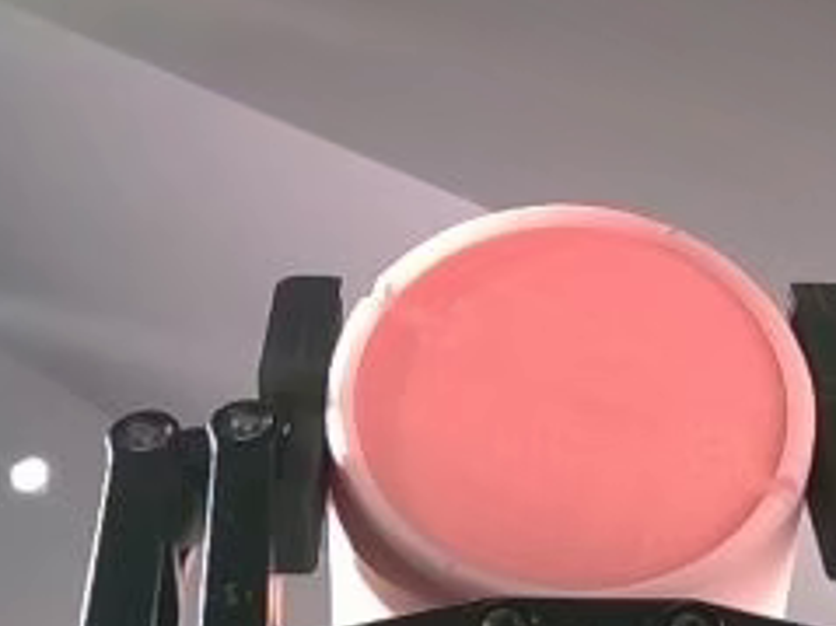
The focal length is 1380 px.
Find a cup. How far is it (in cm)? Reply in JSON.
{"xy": [564, 417], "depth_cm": 15.5}
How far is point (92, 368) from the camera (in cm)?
130.4
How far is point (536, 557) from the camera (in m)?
0.14
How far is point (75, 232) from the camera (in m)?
1.15
